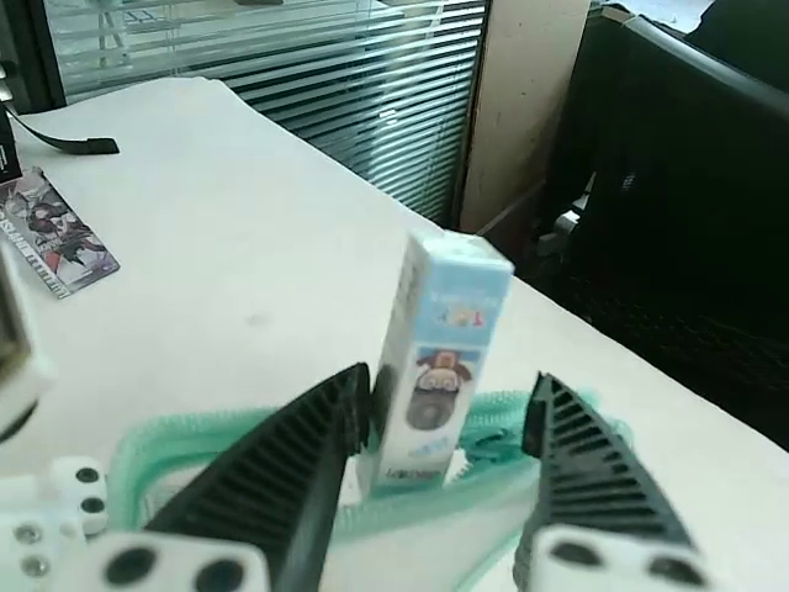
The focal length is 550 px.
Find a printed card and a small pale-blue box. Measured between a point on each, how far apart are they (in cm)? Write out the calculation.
Printed card: pixel (51, 234), depth ≈ 41.4 cm
Small pale-blue box: pixel (445, 321), depth ≈ 11.9 cm
Difference across the image ≈ 27.7 cm
Depth difference = 41.4 − 11.9 = 29.5 cm
Distance = √(difference across the image² + depth difference²) = √(27.7² + 29.5²) = 40.5 cm
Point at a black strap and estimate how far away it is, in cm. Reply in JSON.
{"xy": [67, 144], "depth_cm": 50.2}
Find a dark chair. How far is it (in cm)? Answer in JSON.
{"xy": [692, 185], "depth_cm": 57.8}
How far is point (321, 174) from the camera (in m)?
0.553
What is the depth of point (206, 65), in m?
0.741
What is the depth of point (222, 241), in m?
0.461
